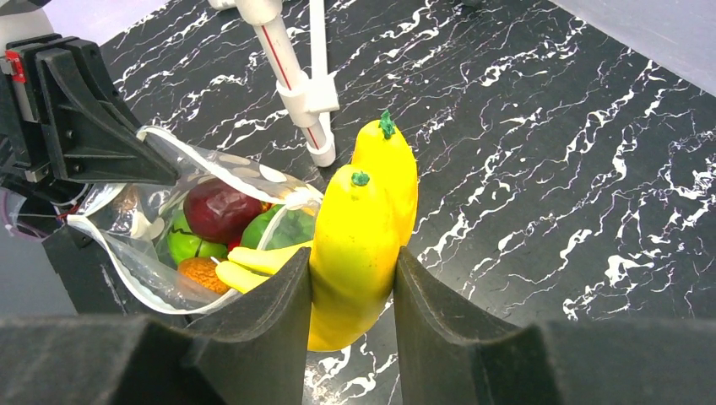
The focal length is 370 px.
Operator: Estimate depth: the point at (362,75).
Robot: 58.6 cm from the camera.
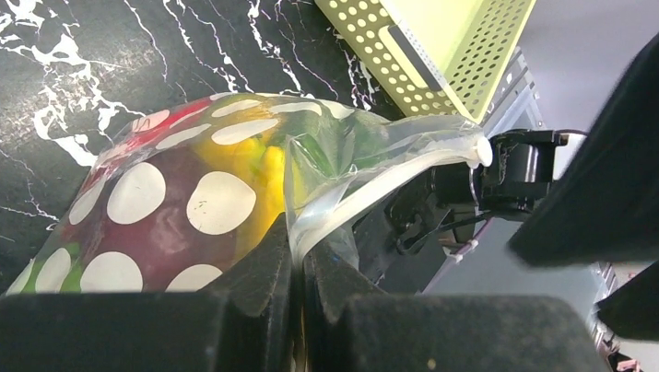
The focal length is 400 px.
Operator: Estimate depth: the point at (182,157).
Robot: 14.4 cm from the camera.
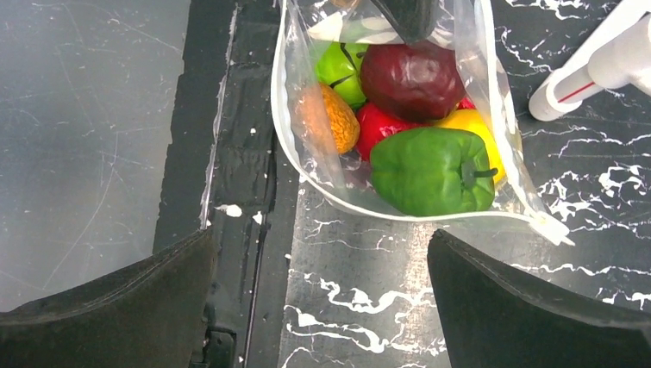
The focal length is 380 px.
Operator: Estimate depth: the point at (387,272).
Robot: 39.0 cm from the camera.
